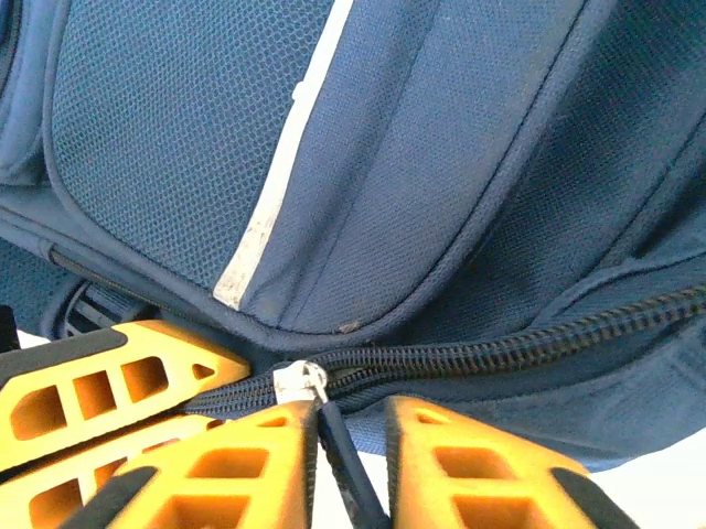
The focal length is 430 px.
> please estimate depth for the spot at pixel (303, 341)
12.0 cm
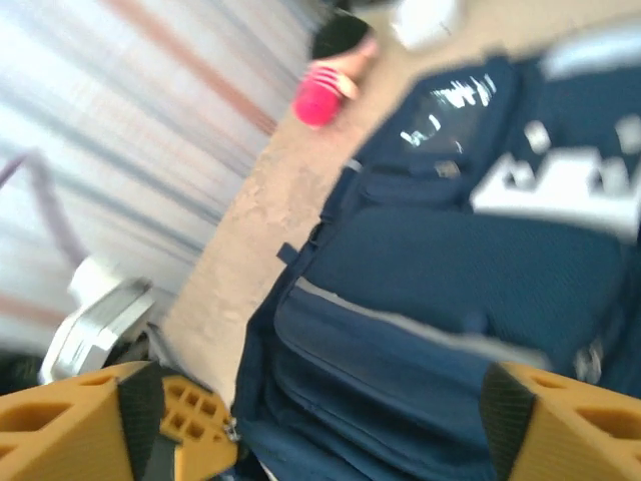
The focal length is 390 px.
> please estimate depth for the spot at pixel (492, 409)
8.9 cm
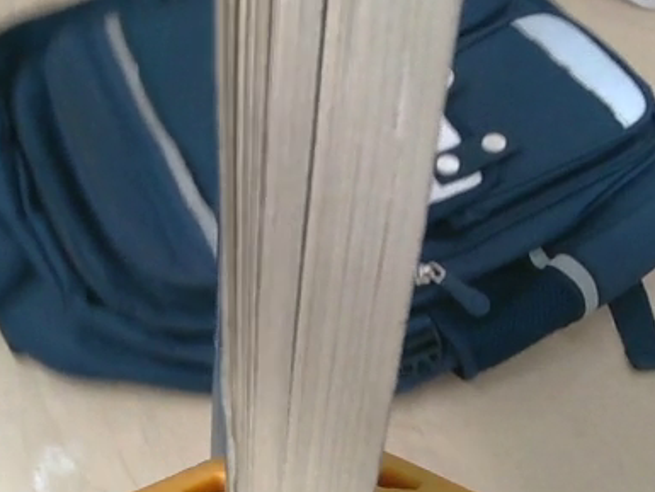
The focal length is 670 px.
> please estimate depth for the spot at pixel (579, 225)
39.5 cm
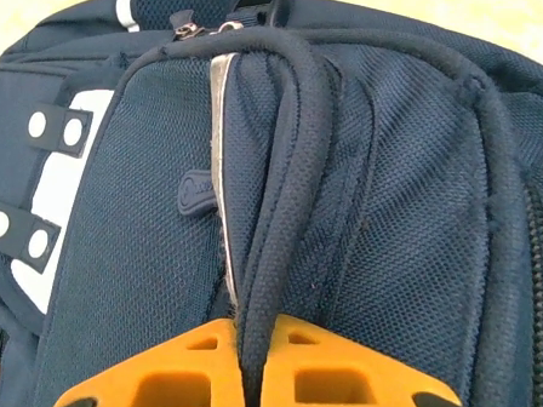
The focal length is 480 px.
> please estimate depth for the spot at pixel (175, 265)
12.3 cm
